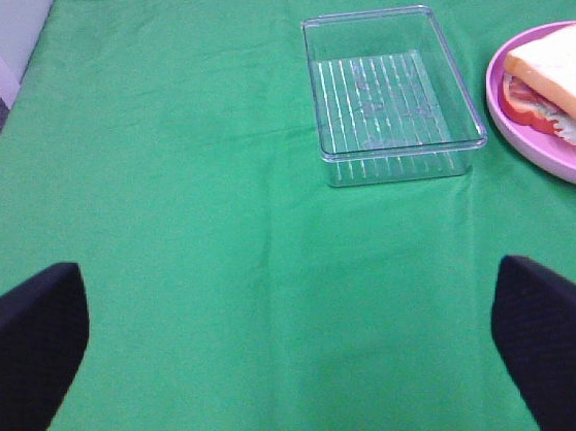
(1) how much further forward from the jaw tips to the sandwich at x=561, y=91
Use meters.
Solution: approx. 0.319 m
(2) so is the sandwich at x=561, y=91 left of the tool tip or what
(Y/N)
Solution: N
